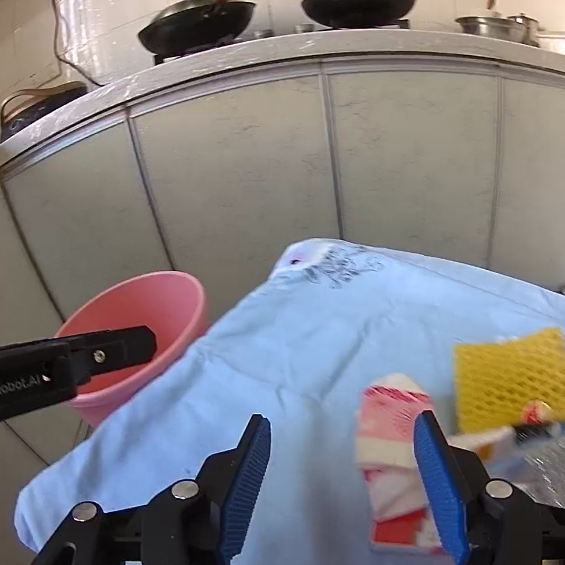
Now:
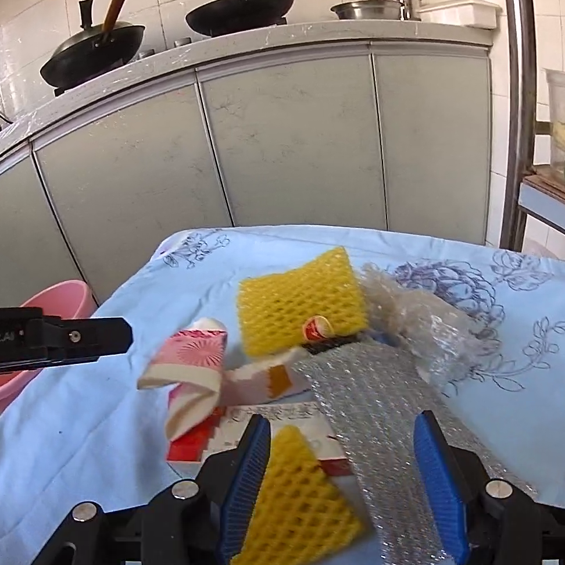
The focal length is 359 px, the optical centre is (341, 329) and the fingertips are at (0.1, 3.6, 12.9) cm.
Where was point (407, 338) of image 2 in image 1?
out of view
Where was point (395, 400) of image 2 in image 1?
out of view
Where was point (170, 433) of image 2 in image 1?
[379, 513]
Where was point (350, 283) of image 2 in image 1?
out of view
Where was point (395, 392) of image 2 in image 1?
out of view
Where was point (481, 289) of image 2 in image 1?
out of view
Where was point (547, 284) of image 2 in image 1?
out of view
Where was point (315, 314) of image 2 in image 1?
[536, 398]
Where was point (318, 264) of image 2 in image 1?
[535, 343]
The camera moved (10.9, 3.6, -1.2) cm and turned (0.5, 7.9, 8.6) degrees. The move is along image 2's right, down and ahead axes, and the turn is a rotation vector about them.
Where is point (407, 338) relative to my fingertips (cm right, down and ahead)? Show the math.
Match in image 1: out of view, so can't triangulate
Depth by eye ~ 22.8 cm
Right of the camera = (x - centre x) * depth / focal length = (407 - 341) * 22.8 / 359 = 4.2 cm
Down from the camera = (y - centre y) * depth / focal length = (338 - 329) * 22.8 / 359 = 0.6 cm
Offset = (right, down, depth) - fingertips = (4.2, 0.6, 22.8) - (0.1, 3.6, 12.9) = (4.1, -3.0, 9.9) cm
Between the fingers? no
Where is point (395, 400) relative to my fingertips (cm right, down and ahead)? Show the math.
Match in image 1: out of view, so can't triangulate
Depth by eye ~ 18.2 cm
Right of the camera = (x - centre x) * depth / focal length = (395 - 341) * 18.2 / 359 = 2.7 cm
Down from the camera = (y - centre y) * depth / focal length = (400 - 329) * 18.2 / 359 = 3.6 cm
Offset = (right, down, depth) - fingertips = (2.7, 3.6, 18.2) - (0.1, 3.6, 12.9) = (2.6, 0.0, 5.3) cm
Between the fingers? no
